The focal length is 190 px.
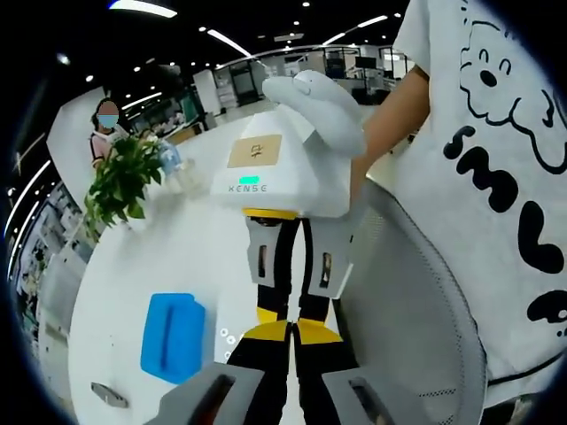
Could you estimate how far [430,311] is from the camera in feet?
0.771

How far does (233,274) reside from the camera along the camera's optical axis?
0.358 meters

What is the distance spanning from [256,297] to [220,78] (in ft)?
20.537

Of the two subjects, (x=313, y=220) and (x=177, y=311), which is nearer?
(x=313, y=220)

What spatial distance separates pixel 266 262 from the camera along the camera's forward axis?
5.67 inches

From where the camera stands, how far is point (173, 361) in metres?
0.237

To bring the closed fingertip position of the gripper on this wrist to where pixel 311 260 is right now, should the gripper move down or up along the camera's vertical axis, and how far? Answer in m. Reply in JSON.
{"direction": "up", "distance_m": 0.036}

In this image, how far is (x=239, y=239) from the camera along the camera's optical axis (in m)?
0.418

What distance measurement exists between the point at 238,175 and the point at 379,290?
0.302 meters

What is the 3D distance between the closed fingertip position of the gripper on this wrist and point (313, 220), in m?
0.066

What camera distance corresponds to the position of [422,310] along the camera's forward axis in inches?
9.49

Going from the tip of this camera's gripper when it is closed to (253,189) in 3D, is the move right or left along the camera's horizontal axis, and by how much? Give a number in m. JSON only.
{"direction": "left", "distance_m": 0.019}

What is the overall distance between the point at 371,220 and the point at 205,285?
38.5cm

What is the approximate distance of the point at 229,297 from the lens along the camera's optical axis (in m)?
0.325

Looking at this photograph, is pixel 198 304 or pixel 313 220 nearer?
pixel 313 220

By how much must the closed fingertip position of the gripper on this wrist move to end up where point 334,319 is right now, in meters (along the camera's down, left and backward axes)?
(0.083, -0.061, -0.151)

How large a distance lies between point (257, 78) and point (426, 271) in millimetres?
6242

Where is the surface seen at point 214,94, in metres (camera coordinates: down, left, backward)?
(-4.170, 2.415, -4.227)

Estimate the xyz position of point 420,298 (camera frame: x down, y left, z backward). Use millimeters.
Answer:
(120, -222, -255)

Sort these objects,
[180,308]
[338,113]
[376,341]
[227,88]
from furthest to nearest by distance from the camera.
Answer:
[227,88]
[180,308]
[376,341]
[338,113]

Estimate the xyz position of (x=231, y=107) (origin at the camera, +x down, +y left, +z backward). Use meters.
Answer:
(-3.858, 1.946, -4.719)

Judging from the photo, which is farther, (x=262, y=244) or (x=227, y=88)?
(x=227, y=88)

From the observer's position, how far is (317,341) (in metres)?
0.081

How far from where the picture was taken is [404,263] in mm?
307

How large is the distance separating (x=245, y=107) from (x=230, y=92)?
0.766m

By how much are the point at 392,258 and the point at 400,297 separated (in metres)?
0.081

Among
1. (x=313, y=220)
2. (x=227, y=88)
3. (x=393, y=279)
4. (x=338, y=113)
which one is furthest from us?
(x=227, y=88)
